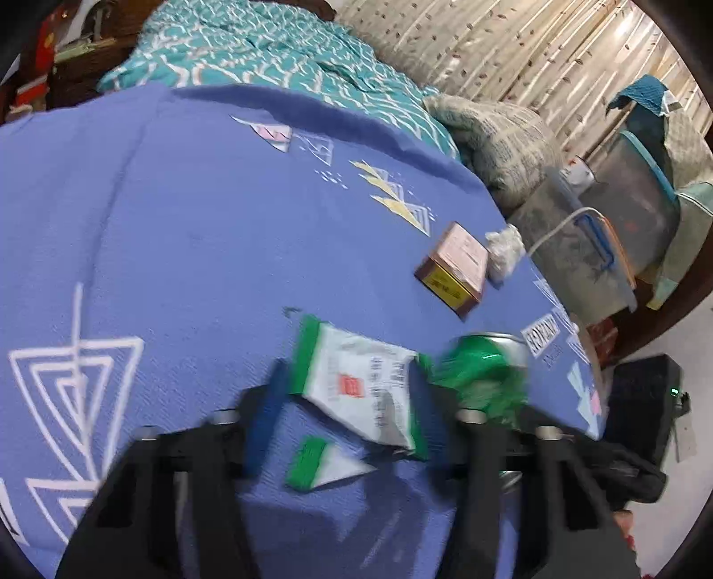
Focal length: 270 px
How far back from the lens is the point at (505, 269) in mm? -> 289
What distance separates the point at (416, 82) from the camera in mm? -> 1260
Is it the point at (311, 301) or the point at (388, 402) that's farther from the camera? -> point at (311, 301)
